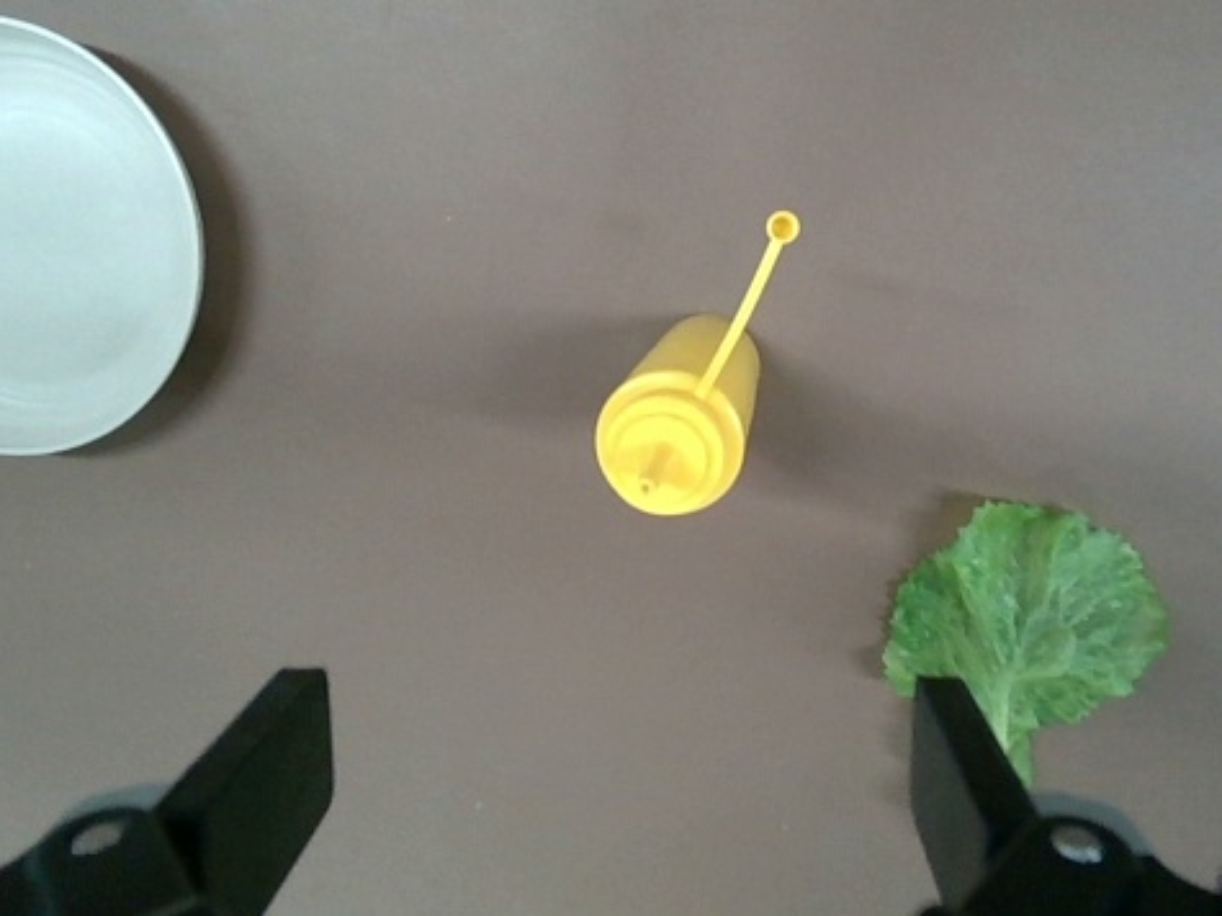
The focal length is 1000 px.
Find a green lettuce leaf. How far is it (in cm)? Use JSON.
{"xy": [1027, 623], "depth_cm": 43.8}
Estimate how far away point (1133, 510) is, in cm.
44.5
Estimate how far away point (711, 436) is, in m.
0.302
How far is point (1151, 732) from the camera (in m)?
0.460
